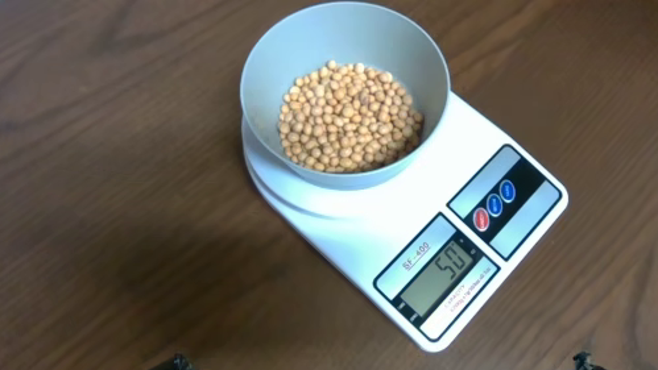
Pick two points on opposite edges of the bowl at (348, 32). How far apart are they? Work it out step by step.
Physical size ≈ 11.8 cm
Edges: (268, 30), (422, 149)
Size in pixels = √((422 - 268)² + (149 - 30)²) = 195 px
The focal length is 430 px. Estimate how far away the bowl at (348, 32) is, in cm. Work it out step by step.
Depth = focal length · physical size / size in pixels = 430 · 11.8 / 195 = 26.0 cm
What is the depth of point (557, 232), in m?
0.31
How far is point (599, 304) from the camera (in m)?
0.29
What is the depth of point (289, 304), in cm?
28.7
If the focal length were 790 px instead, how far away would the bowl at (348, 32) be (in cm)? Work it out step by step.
Depth = focal length · physical size / size in pixels = 790 · 11.8 / 195 = 47.8 cm
